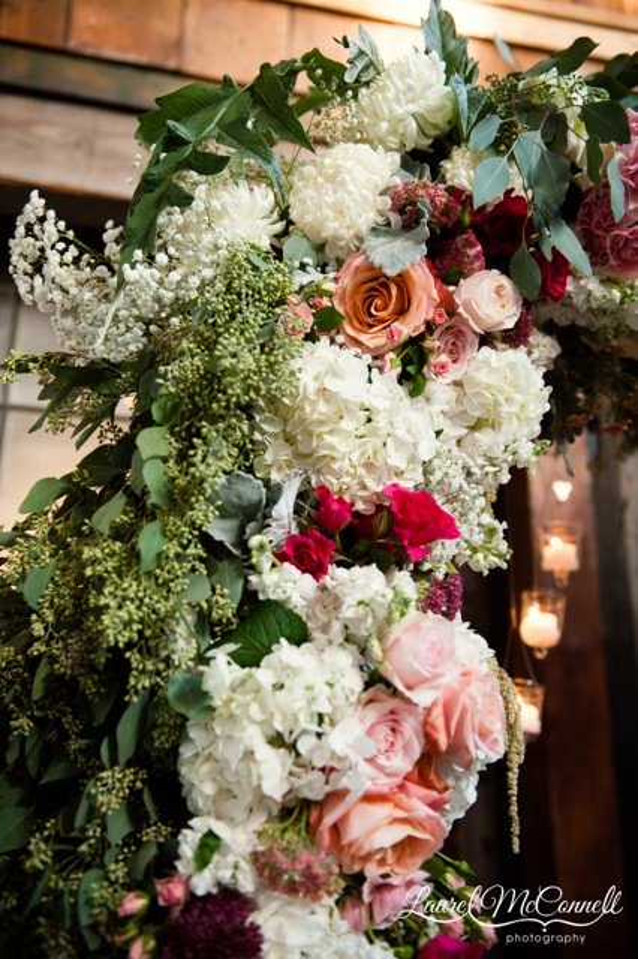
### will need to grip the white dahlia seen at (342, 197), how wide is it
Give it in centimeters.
The breadth of the white dahlia seen at (342, 197) is about 9.8 cm.

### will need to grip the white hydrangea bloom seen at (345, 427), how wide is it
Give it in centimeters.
The breadth of the white hydrangea bloom seen at (345, 427) is about 14.0 cm.

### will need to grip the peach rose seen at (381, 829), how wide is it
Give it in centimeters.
The breadth of the peach rose seen at (381, 829) is about 8.8 cm.

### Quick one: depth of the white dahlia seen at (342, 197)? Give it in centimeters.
The white dahlia seen at (342, 197) has a depth from the camera of 111.8 cm.

